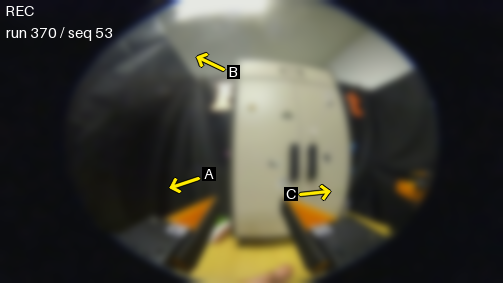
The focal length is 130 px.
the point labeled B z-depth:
1376 mm
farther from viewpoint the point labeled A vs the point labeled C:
the point labeled A
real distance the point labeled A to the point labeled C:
837 mm
